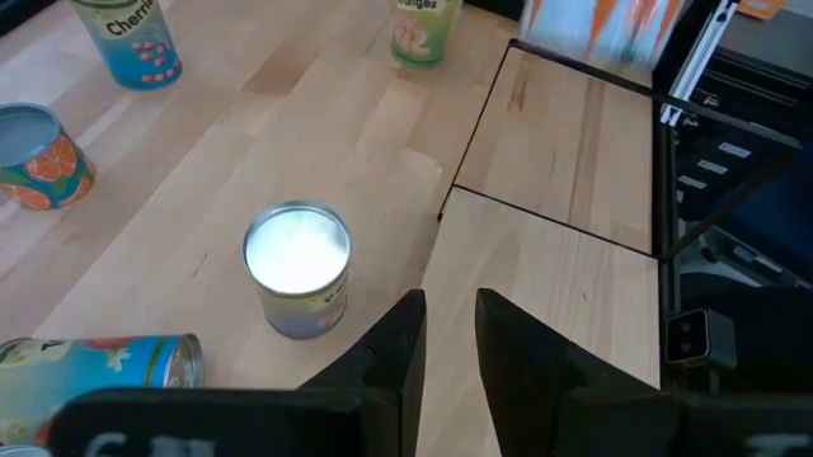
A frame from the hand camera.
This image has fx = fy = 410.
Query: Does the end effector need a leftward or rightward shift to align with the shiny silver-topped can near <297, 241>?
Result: left
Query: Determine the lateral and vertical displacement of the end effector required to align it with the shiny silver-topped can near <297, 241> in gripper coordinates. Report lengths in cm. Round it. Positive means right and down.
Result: (-8, 4)
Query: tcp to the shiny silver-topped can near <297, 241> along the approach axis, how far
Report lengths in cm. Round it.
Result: 15
